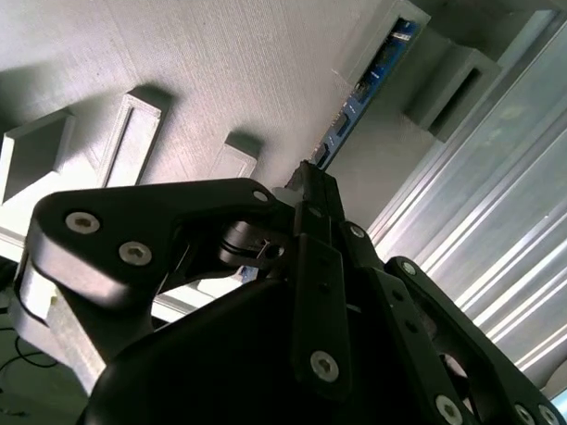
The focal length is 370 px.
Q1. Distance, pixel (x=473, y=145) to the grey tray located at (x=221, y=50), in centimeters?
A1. around 13.2 cm

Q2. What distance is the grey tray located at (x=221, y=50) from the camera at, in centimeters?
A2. around 15.9 cm

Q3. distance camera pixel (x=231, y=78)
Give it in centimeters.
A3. around 16.4 cm

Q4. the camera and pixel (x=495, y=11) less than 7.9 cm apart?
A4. no

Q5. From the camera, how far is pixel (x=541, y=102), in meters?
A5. around 0.174 m

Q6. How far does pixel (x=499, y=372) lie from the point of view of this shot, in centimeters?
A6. around 9.1 cm

